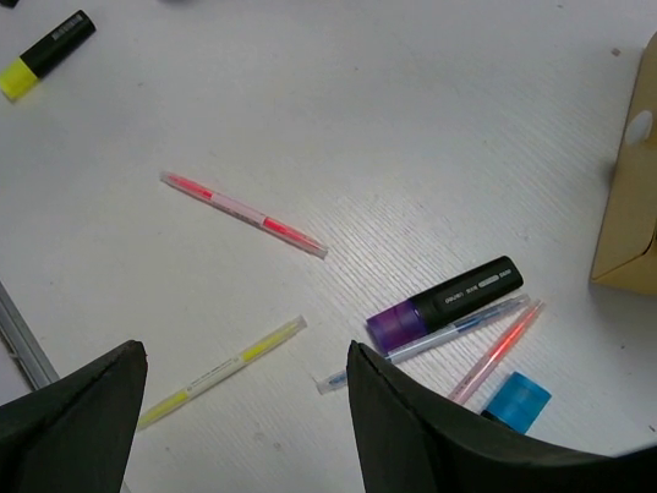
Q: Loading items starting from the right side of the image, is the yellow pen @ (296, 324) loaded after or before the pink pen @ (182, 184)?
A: before
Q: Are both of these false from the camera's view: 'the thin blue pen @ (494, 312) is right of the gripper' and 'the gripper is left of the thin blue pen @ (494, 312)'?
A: no
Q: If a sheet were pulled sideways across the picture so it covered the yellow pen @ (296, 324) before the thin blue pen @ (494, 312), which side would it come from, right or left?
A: left
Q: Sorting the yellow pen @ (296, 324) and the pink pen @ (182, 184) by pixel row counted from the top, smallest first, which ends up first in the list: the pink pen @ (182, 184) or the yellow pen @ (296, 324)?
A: the pink pen
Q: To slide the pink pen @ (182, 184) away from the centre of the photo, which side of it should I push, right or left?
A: right
